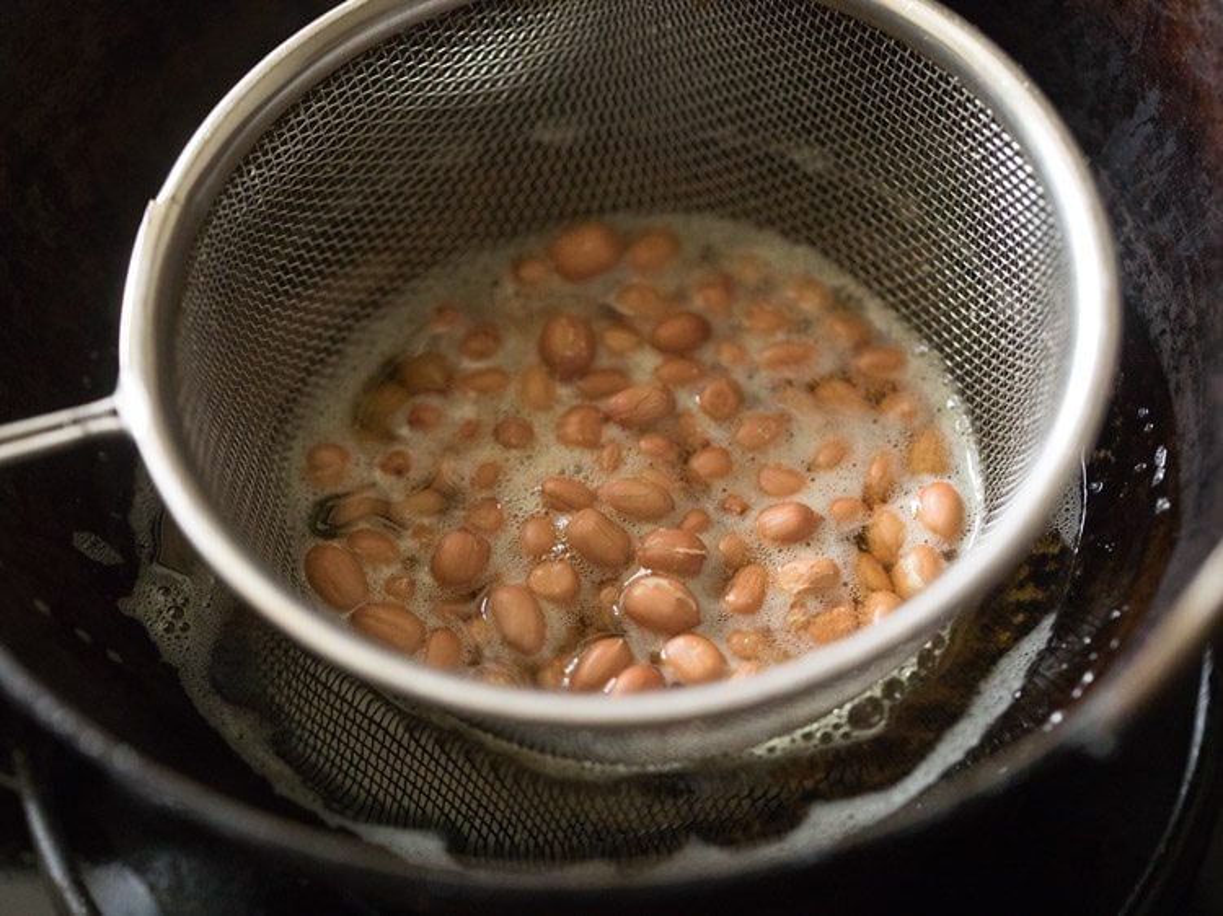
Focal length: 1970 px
Operator: In this photo, does the brown peanut located at 661,603 lie less than 0.2 m from the point the shot was taken from?
Robot: No
Operator: Kindly provide the distance between point 473,64 and the brown peanut located at 661,603. [m] Answer in a sentence.
Robot: I'd say 0.106 m.
Operator: does point 547,471 sit closer to the lens than point 204,533 does
Robot: No
Operator: Along the viewing direction, how far away is point 1026,338, in m? Tell me briefly.
Robot: 0.343 m.
Operator: Point 473,64 — depth, in m? Tell me briefly.
Robot: 0.363 m.
Operator: If I drew a straight line from point 204,533 to point 1026,338, how long would it be, in m? Tell me briefly.
Robot: 0.145 m
